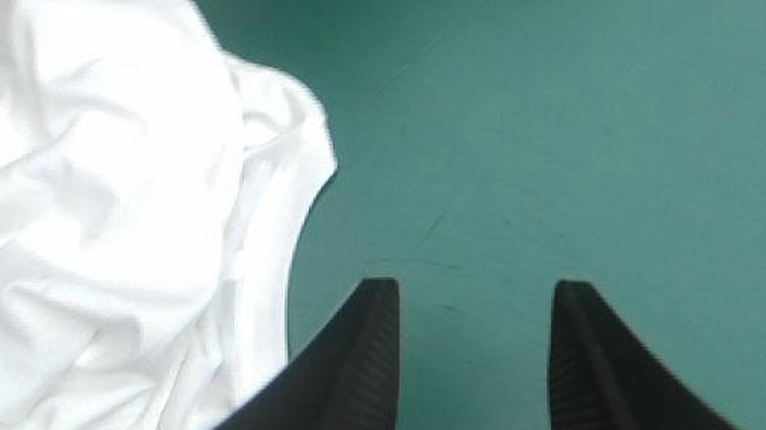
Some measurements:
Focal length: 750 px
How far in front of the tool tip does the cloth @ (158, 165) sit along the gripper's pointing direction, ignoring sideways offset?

22.5 cm

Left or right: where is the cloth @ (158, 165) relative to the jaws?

Left

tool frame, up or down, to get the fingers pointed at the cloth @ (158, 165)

Down

